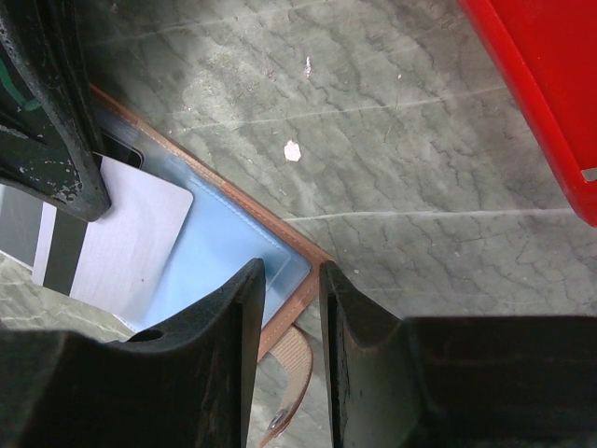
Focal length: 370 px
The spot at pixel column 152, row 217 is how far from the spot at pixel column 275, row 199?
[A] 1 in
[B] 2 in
B
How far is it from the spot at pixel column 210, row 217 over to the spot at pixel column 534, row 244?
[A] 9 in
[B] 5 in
B
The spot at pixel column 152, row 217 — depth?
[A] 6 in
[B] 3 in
A
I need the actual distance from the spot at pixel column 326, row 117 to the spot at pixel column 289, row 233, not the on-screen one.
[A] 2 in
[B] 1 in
A
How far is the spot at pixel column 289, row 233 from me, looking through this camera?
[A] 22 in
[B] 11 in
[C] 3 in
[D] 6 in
D
